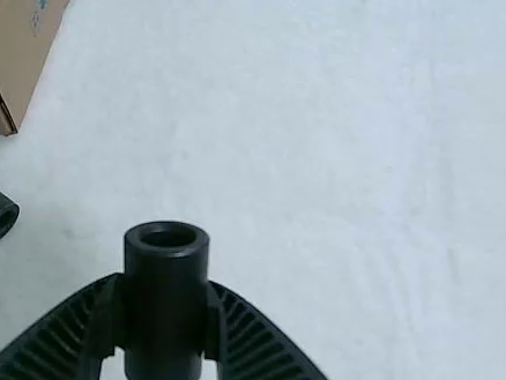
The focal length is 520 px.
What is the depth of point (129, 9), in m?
0.244
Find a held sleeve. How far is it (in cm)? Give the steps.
Location: (166, 259)
Opposite edges: (127, 307), (209, 307)
Span in the image = 209 - 127 = 82 px
True span ≈ 2.0 cm
Depth = focal length · true span / span in the image = 520 · 2.0 / 82 = 12.7 cm
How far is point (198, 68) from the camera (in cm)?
23.5
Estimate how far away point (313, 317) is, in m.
0.199
